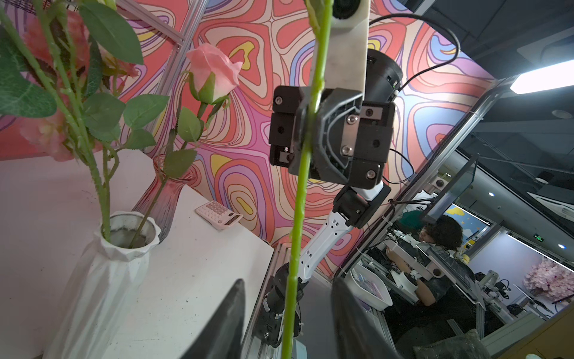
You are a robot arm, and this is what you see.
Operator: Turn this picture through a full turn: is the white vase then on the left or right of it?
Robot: Left.
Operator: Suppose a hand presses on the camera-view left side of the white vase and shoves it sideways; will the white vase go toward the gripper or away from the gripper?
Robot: Toward the gripper.
